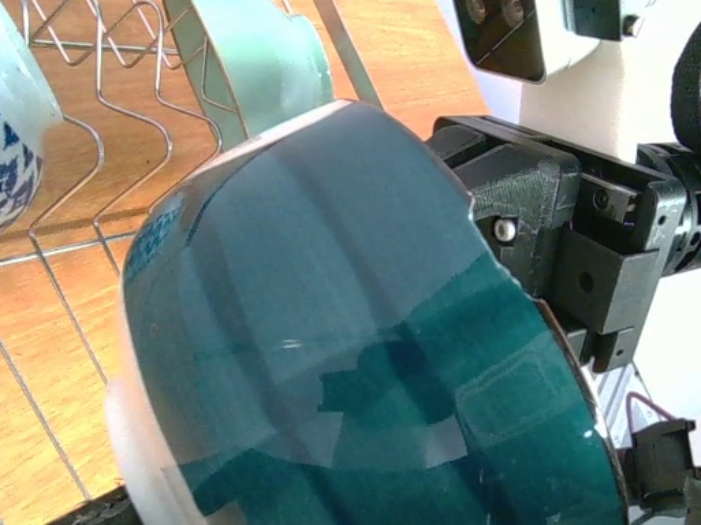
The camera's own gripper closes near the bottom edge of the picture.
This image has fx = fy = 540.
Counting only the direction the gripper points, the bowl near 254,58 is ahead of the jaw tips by 20.6 cm.
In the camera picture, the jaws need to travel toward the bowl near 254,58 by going up.
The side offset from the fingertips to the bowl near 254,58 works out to 8.0 cm left.
